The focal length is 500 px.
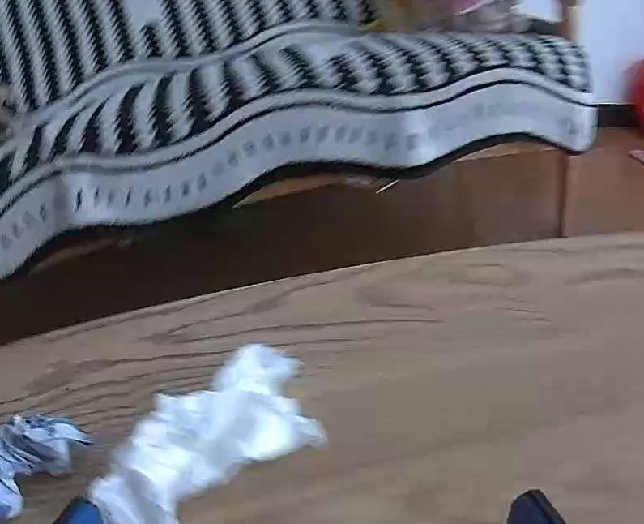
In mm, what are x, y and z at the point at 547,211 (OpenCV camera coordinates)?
(646, -169, 1340)

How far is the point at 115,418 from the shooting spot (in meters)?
0.274

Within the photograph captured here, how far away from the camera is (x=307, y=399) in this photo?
0.269 m

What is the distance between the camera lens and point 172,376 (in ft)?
0.978

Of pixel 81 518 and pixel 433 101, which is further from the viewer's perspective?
pixel 433 101

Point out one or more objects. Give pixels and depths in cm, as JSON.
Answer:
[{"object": "white paper", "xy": [217, 449], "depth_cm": 22.5}, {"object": "wrapper", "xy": [19, 466], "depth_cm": 23.0}, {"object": "black-and-white striped blanket", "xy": [225, 100], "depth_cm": 81.8}]

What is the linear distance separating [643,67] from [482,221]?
1295mm

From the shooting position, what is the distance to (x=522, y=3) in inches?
40.92

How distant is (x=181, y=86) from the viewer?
0.878 meters

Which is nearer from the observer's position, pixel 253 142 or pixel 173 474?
pixel 173 474

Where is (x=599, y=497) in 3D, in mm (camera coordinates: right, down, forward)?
(136, 105, 192)

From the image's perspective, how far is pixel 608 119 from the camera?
1.839 m

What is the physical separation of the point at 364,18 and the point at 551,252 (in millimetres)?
1093

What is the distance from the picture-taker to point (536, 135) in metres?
0.932

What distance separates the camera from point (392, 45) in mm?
900

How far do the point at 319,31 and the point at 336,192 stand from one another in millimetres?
513

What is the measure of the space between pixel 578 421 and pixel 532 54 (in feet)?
2.874

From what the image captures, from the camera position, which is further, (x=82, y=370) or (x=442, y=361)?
(x=82, y=370)
